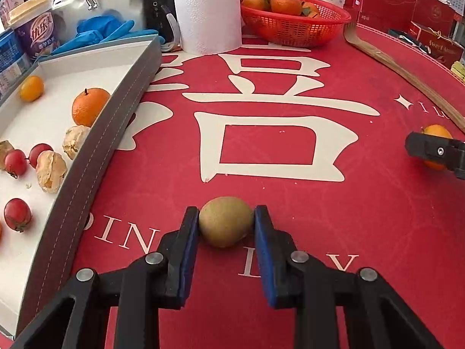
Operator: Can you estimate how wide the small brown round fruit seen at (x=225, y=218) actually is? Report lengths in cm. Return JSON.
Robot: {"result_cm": 2.6}
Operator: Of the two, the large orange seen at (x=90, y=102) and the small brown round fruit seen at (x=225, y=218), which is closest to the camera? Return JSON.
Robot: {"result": "small brown round fruit"}
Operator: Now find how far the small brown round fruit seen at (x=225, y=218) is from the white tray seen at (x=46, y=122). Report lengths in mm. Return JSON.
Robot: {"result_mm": 220}
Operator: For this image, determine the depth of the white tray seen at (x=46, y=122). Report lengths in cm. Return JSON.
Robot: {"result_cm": 19.4}
